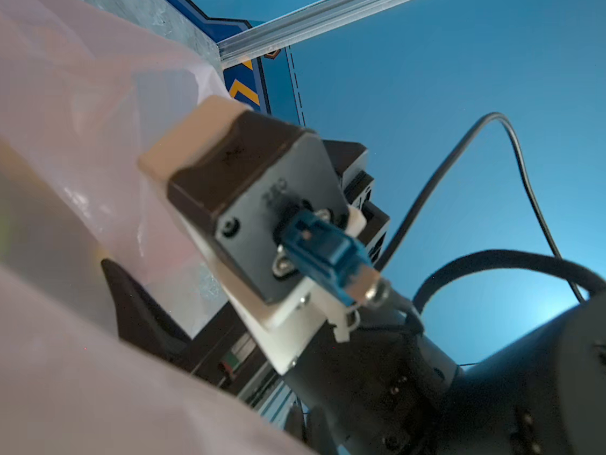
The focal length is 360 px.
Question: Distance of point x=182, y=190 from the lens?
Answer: About 7.8 cm.

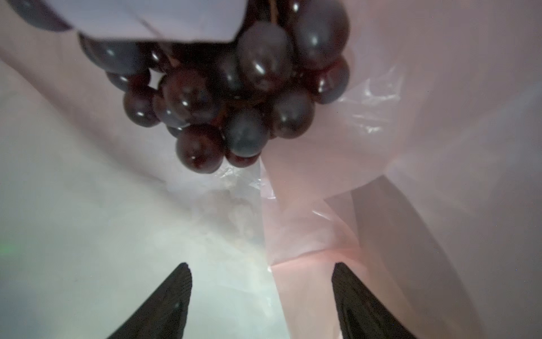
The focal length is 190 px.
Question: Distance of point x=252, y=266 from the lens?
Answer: About 14.1 cm.

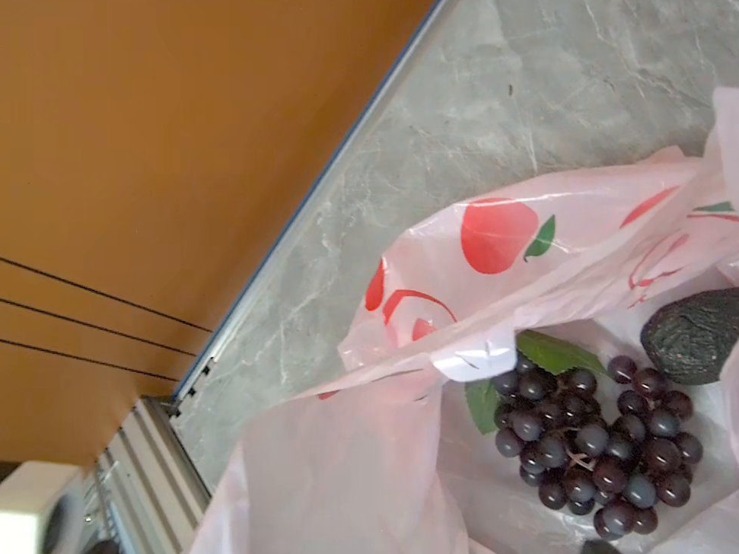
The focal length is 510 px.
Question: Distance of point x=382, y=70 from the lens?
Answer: About 61.4 cm.

